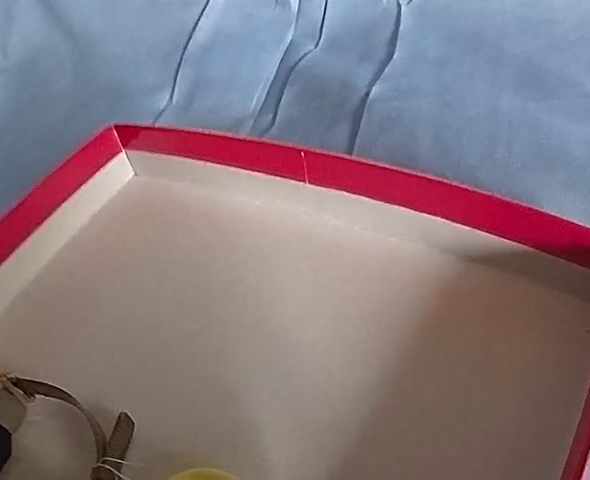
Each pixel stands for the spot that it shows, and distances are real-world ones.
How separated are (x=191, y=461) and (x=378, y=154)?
0.461 ft

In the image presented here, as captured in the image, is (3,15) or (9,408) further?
(3,15)

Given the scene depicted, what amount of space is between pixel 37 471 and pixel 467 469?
0.125 m

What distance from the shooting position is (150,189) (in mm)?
237

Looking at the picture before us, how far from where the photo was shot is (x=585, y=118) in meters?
0.214

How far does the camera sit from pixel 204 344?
0.171 meters

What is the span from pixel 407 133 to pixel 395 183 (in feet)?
0.170

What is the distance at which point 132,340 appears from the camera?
0.583 ft

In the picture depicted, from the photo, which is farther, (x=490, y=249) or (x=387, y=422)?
(x=490, y=249)

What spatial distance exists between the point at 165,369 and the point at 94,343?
31 mm

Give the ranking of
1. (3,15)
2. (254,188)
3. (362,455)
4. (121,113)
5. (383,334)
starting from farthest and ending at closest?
(3,15), (121,113), (254,188), (383,334), (362,455)

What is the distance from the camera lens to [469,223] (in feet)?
0.566

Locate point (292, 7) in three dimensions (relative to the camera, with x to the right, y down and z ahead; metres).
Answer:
(0.001, -0.149, 0.333)

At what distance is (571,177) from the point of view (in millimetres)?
187

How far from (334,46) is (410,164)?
131 mm

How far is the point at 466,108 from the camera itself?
0.229 m

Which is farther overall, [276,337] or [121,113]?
[121,113]

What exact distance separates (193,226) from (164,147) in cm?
4.0

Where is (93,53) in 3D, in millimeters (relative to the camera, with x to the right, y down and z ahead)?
(-144, -144, 379)

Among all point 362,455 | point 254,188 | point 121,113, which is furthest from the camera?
point 121,113

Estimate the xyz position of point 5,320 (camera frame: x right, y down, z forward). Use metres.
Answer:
(-0.113, 0.028, 0.196)

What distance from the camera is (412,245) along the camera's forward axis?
0.608ft

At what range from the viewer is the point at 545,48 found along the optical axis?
10.24 inches
